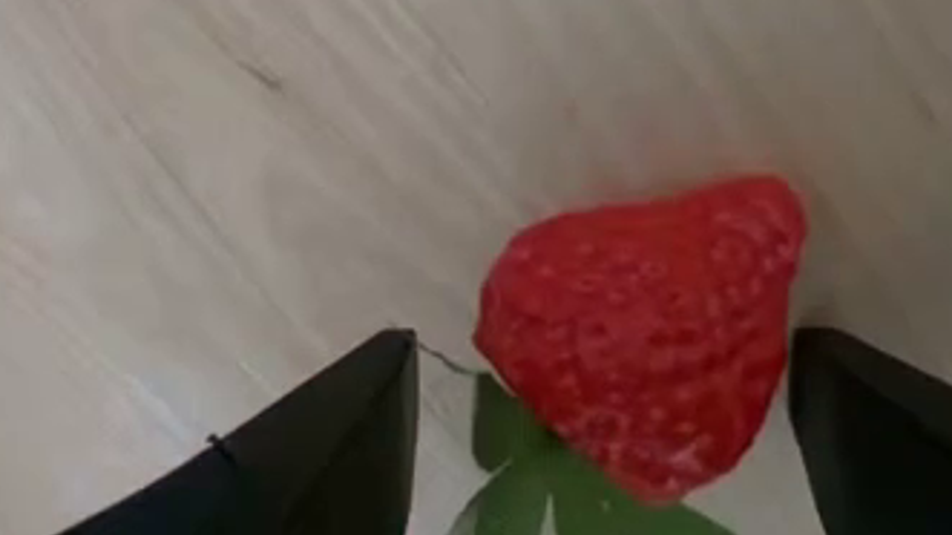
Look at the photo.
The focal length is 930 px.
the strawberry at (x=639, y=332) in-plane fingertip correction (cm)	right 0.1, then up 1.5
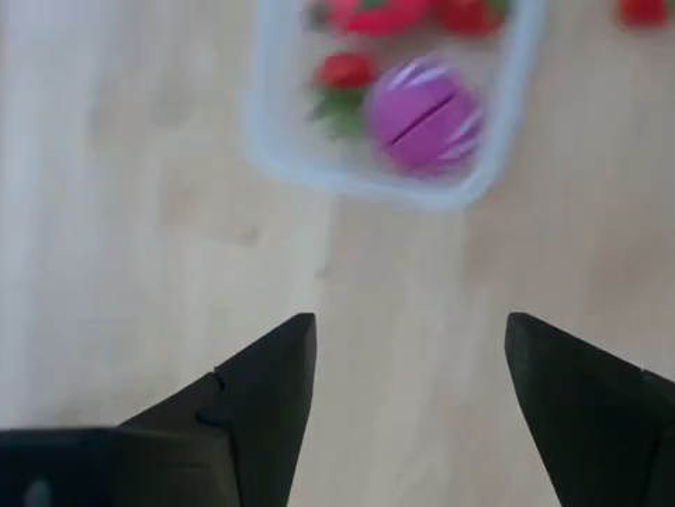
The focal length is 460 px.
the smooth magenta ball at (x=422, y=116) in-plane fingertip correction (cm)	right 1.0, then up 4.6
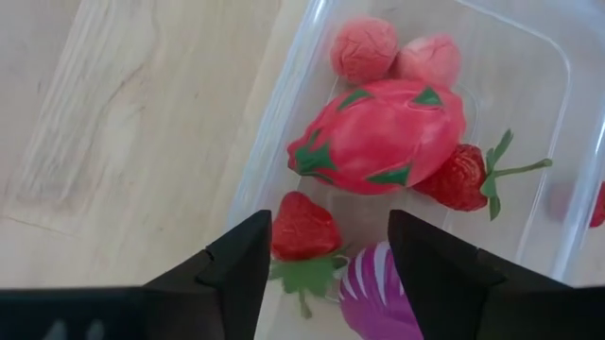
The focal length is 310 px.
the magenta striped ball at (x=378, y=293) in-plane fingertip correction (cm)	right 1.9, then down 3.0
